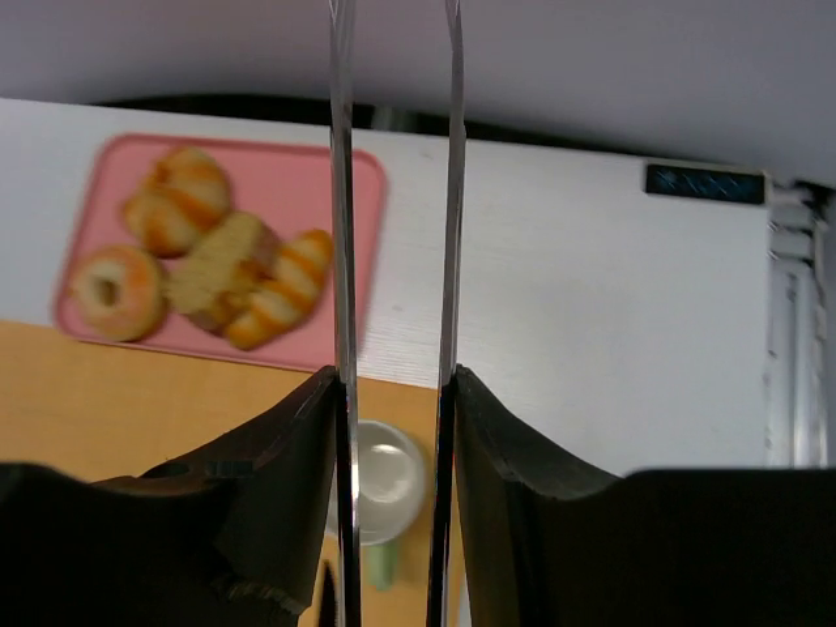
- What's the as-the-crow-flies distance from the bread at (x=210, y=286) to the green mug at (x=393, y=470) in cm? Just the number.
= 23
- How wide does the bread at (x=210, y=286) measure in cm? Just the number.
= 10
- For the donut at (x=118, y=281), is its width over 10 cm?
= no
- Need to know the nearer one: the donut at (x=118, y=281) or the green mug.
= green mug
